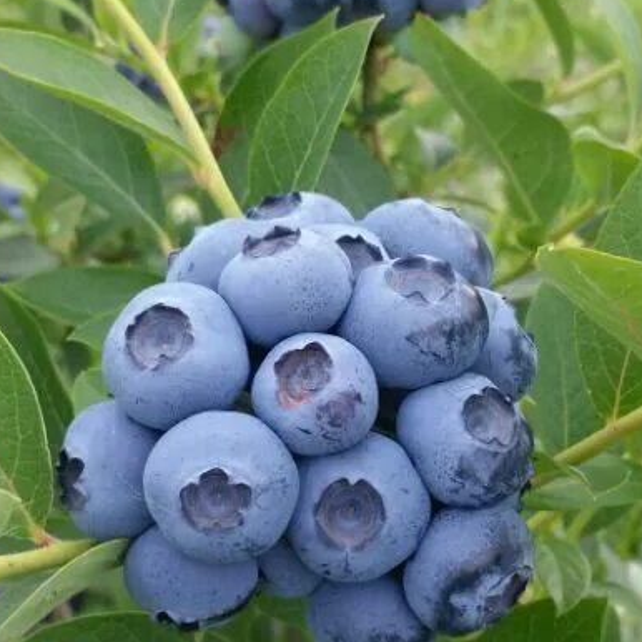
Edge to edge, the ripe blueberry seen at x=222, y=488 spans 0.017 m.
